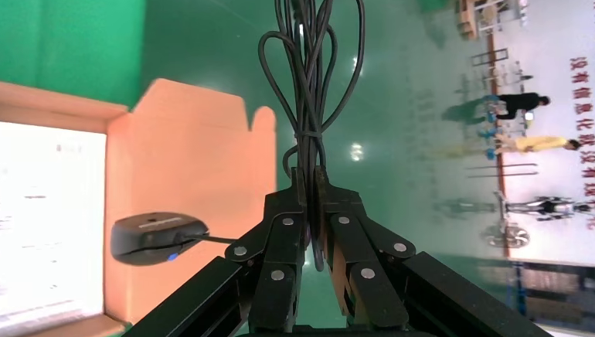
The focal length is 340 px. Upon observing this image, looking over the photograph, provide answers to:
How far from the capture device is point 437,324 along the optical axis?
8.7 cm

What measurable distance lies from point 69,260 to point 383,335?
1.448 ft

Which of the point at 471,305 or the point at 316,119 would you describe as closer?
the point at 471,305

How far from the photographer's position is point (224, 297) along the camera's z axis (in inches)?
3.46

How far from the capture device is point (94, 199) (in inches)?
16.52

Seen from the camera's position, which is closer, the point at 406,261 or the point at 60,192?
the point at 406,261

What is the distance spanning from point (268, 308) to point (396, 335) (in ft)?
0.094

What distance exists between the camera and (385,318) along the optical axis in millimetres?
73

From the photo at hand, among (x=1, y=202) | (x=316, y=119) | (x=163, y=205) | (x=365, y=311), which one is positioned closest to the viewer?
(x=365, y=311)

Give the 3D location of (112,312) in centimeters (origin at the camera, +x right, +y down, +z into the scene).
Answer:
(-23.6, 18.4, 41.7)

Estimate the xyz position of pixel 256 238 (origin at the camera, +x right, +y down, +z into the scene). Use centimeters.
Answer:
(-1.3, 2.3, 10.9)

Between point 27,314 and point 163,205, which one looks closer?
point 27,314

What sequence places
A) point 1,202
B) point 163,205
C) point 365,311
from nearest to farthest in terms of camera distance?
point 365,311 → point 1,202 → point 163,205

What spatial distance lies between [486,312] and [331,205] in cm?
6.0

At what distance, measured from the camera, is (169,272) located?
0.466 m

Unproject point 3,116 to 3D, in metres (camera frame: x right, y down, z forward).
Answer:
(-0.313, -0.056, 0.347)

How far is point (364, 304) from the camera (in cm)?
7.8

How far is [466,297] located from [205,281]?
66mm

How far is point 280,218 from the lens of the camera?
0.389 feet

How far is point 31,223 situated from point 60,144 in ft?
0.315

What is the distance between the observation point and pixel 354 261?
0.092 metres

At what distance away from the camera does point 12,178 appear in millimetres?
350
